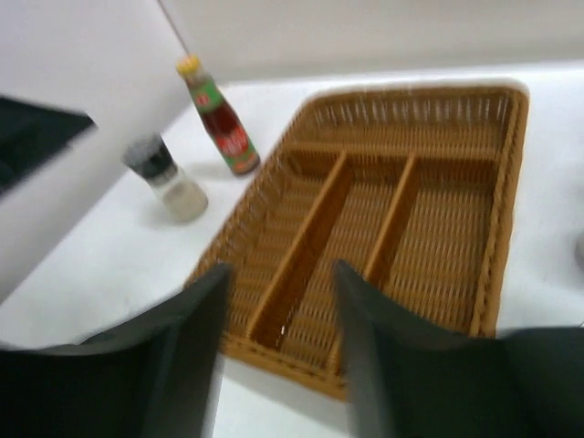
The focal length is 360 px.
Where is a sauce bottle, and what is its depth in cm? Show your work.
Pixel: (222, 123)
Endpoints: (183, 59), (250, 170)
Span in pixels = sqrt((250 - 183)^2 + (170 - 59)^2) = 130 px
Physical span: about 18.4 cm
Depth = focal length * physical span / span in pixels = 360 * 18.4 / 130 = 51.0 cm
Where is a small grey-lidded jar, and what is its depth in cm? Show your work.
Pixel: (149, 157)
Endpoints: (136, 142), (195, 218)
Span in pixels = sqrt((195 - 136)^2 + (218 - 142)^2) = 96 px
Physical span: about 13.8 cm
Depth = focal length * physical span / span in pixels = 360 * 13.8 / 96 = 51.8 cm
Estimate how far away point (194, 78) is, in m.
0.470
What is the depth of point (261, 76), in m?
0.827
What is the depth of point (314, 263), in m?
0.408
